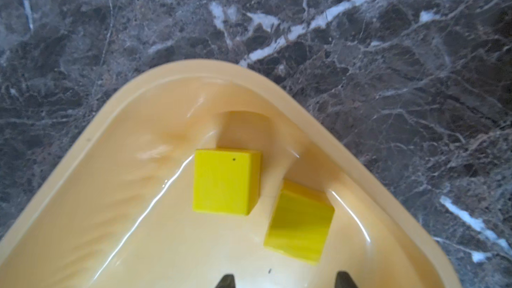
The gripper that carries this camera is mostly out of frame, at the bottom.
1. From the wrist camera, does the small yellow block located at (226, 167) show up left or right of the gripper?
Should be left.
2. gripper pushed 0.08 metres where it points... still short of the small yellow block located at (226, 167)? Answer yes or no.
No
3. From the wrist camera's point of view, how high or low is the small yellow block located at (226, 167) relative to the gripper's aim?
0.027 metres up in the tool frame.
